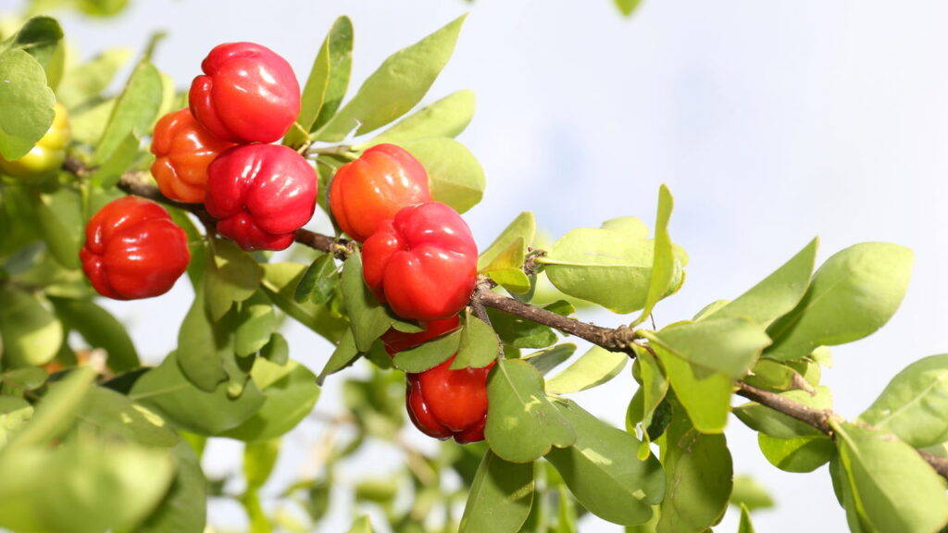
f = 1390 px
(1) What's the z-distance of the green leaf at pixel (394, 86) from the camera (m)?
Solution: 0.279
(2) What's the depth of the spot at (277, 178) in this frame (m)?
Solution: 0.252
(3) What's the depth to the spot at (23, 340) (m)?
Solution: 0.342
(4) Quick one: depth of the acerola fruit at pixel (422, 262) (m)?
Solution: 0.238
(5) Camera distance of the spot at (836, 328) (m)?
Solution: 0.237
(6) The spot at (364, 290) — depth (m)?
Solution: 0.252
